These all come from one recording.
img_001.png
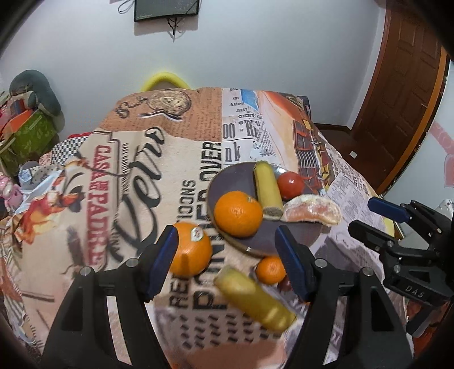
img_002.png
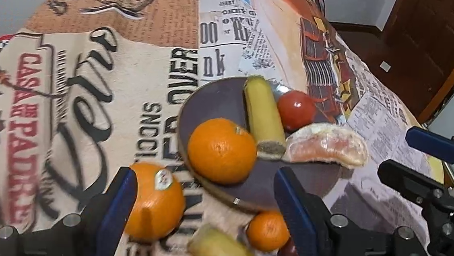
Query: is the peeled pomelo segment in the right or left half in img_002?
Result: Right.
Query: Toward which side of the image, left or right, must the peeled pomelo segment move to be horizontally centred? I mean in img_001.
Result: Left.
